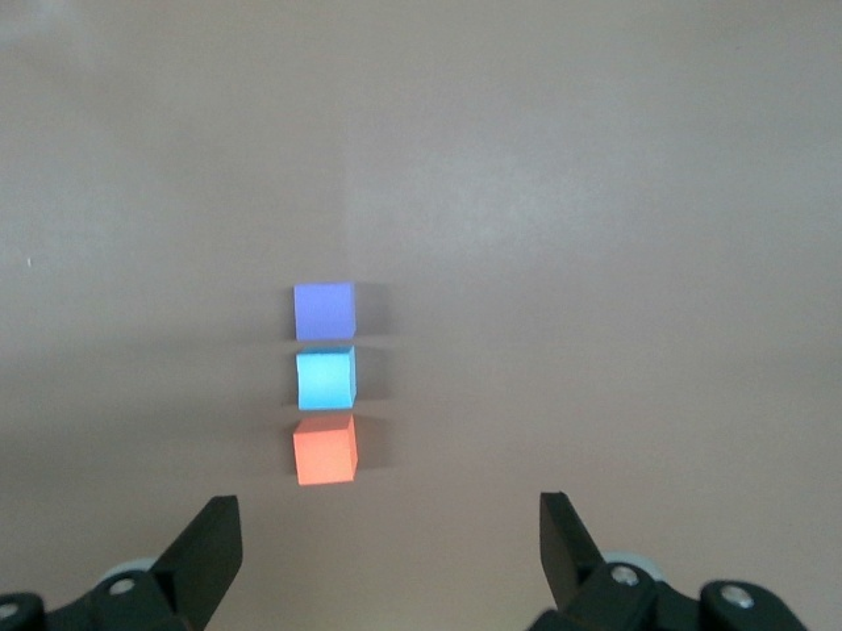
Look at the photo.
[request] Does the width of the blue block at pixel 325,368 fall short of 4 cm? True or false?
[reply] False
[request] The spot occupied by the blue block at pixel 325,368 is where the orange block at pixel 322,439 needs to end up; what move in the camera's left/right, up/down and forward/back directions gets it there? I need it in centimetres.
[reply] Right by 0.4 cm; up by 8.0 cm; back by 0.4 cm
